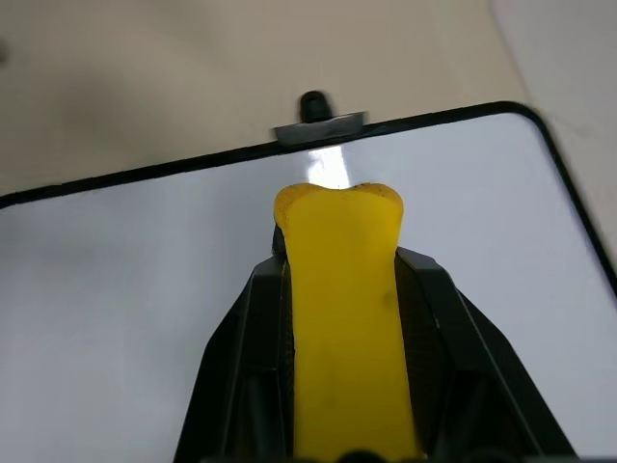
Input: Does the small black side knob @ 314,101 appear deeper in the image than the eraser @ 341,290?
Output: Yes.
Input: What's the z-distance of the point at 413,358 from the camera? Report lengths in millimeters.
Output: 75 mm.
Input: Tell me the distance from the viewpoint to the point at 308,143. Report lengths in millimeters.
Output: 131 mm.
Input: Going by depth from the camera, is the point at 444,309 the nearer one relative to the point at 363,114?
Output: Yes.
